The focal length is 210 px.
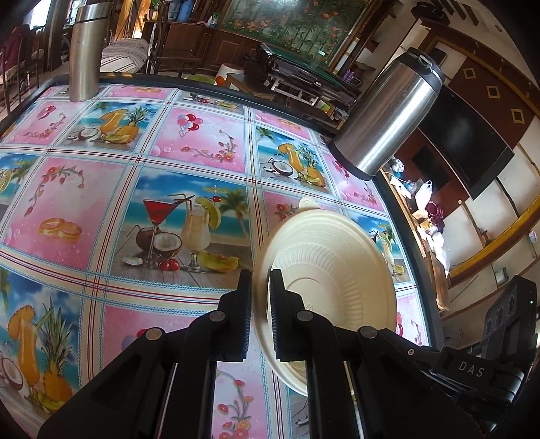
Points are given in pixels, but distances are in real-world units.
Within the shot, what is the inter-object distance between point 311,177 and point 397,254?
207 millimetres

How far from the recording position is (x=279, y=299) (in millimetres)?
92

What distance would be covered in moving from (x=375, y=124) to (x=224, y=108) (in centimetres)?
28.3

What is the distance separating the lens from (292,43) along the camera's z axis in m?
2.15

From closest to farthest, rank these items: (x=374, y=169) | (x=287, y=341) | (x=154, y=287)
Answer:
(x=287, y=341) → (x=154, y=287) → (x=374, y=169)

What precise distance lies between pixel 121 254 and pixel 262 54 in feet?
6.49

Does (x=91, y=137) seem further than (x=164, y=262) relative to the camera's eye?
Yes

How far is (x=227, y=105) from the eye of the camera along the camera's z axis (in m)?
0.34

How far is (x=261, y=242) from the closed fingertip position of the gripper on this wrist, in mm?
77

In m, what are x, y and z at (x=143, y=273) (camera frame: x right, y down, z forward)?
(-0.092, 0.041, 0.143)

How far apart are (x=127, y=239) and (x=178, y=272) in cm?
5.3

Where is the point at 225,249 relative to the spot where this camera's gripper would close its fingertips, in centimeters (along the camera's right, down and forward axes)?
(-3.0, -1.0, 5.6)

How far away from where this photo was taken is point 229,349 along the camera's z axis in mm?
65

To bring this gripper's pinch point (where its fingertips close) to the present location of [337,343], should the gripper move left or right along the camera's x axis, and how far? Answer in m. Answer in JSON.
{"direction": "right", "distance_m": 0.028}

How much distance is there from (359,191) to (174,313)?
14.23 inches

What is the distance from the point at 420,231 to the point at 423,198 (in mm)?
437

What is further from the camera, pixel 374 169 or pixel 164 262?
pixel 374 169

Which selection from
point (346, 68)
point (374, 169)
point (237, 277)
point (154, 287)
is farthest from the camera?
point (346, 68)

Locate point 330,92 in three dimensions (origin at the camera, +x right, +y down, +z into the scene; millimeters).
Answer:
(614, -1107, 1457)

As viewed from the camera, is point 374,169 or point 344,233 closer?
point 344,233

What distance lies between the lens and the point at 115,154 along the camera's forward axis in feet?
0.63

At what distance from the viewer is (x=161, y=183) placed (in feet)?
0.65

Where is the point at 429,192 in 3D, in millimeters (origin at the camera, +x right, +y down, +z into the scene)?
(1669, -282, 1521)

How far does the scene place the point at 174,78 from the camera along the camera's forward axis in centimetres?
34.8

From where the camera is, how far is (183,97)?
12.02 inches

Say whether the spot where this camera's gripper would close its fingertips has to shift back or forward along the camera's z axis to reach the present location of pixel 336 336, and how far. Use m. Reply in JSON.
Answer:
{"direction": "back", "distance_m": 0.067}

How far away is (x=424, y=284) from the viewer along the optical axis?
0.951 feet
